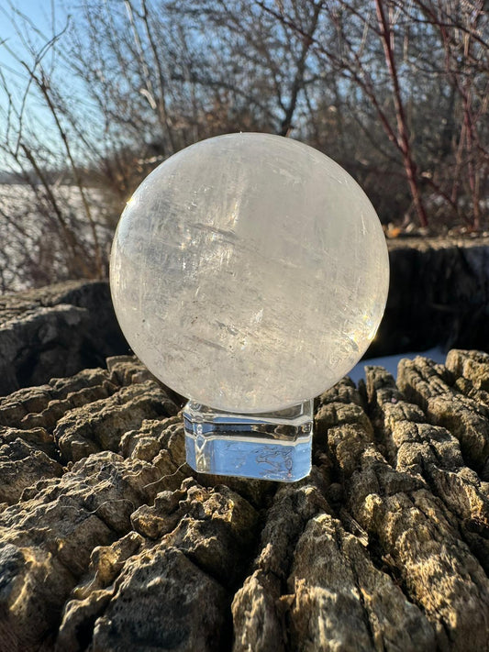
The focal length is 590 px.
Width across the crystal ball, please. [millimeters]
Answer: 56mm
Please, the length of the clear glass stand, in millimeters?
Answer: 29mm
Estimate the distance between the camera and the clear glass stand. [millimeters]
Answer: 139mm
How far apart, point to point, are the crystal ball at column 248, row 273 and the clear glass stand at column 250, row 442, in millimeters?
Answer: 46mm
